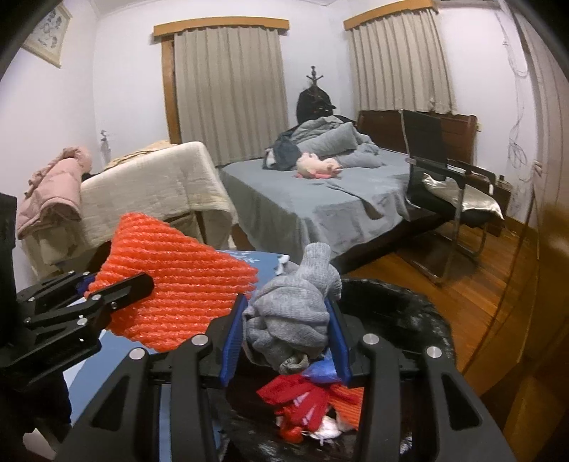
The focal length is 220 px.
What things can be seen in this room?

bed, curtains, black chair, pink plush toy, black bin, cloths, robot grippers

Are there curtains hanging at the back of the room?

Yes, there are pale curtains hanging at the back.

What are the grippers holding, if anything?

an orange textured cloth and a grey cloth

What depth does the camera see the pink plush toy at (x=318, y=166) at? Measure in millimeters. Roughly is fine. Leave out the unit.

1254

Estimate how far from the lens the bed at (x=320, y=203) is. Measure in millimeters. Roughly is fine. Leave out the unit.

967

